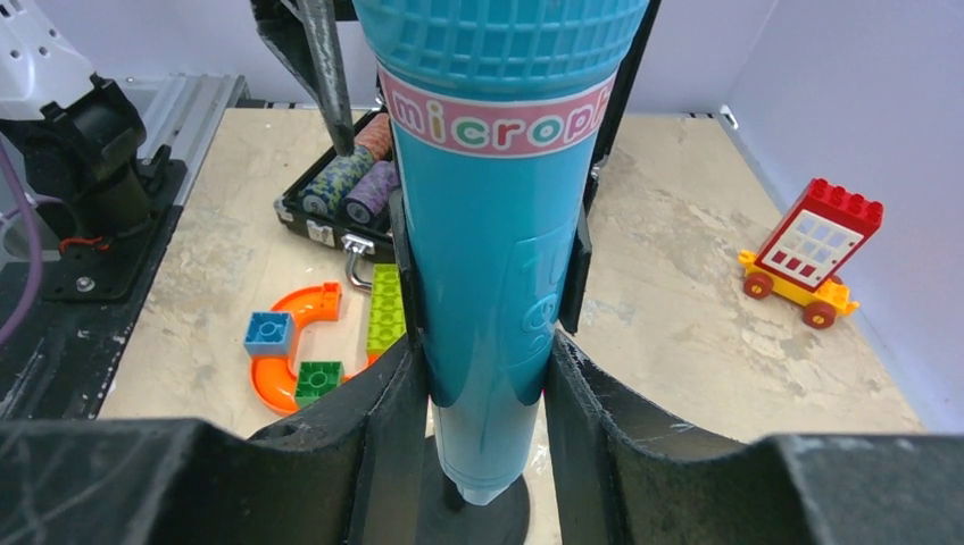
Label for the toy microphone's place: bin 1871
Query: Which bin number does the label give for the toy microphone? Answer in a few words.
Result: Bin 1871
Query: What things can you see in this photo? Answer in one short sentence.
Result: I can see a blue toy microphone in a gripper, a black case of poker chips, toy bricks, orange curved track pieces and a toy cart on a table.
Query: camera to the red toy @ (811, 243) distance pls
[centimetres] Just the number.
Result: 46.2
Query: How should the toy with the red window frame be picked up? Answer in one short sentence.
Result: Lift it gently from underneath by its yellow base, since the red part may come off and the wheels may roll.
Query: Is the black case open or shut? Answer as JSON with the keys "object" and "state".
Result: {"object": "black case", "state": "open"}
